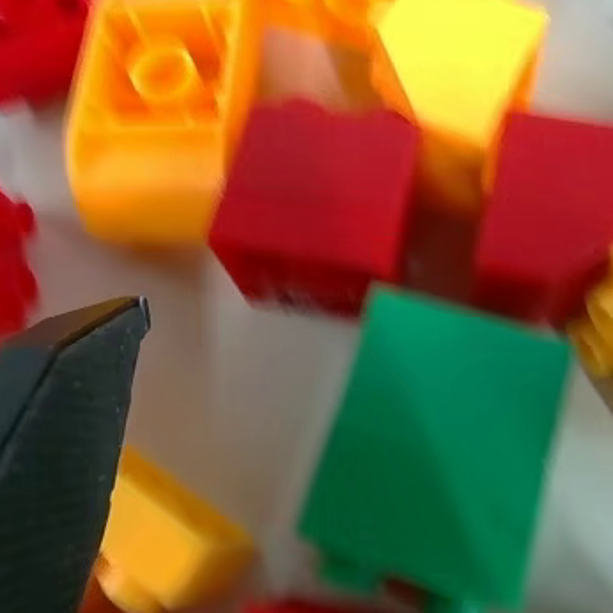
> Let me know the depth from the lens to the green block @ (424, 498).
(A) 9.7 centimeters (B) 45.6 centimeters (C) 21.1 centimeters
A
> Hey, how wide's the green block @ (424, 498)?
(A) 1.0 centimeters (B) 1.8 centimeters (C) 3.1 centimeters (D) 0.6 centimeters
C
